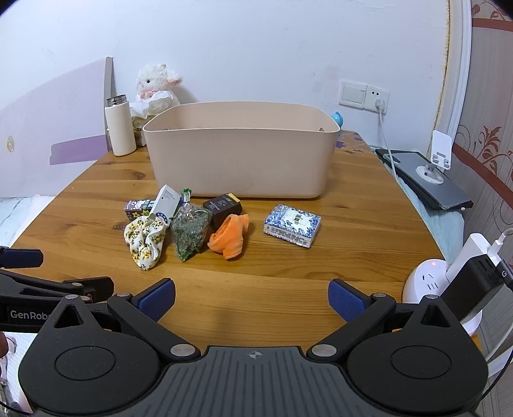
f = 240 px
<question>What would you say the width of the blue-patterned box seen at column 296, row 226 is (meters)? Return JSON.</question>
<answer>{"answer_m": 0.066}</answer>
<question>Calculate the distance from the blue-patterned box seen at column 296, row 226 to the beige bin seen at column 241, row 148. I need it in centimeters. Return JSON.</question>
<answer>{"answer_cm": 12.8}</answer>
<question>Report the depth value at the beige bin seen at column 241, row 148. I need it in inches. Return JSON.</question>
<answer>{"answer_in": 12.3}</answer>
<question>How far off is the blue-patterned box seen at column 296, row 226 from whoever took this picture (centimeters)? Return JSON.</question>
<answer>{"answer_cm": 29.9}</answer>
